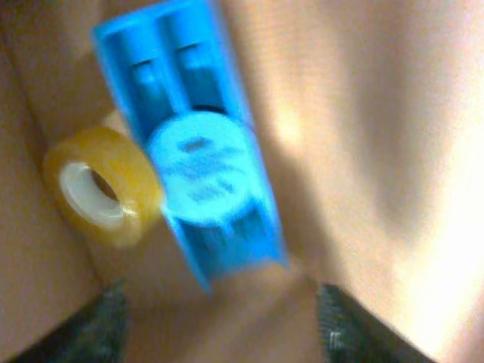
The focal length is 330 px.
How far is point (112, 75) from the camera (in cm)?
14.8
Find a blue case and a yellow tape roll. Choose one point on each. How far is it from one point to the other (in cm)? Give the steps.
Blue case: at (163, 49), depth ≈ 14.8 cm
Yellow tape roll: at (112, 217), depth ≈ 16.3 cm
Offset across the image ≈ 8.3 cm
Depth offset = 16.3 − 14.8 = 1.5 cm
Straight-line distance = √(offset across the image² + depth offset²) = √(8.3² + 1.5²) = 8.4 cm
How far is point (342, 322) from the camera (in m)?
0.08
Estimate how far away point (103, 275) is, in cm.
20.0
